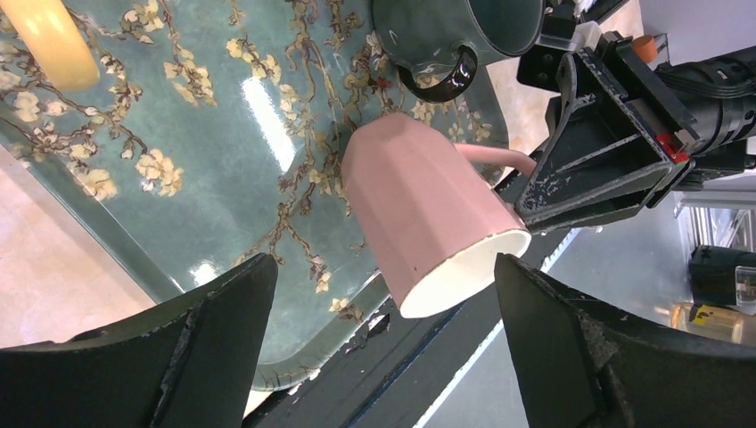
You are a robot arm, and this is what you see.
Relative to the yellow mug, does the gripper go away from or toward it when sliding slightly right in the camera's view? Answer: away from
Suppose two copies of the yellow mug slid sideways at the same speed in opposite directions. Which way, right or left, is the one that exits the photo last going? Answer: right
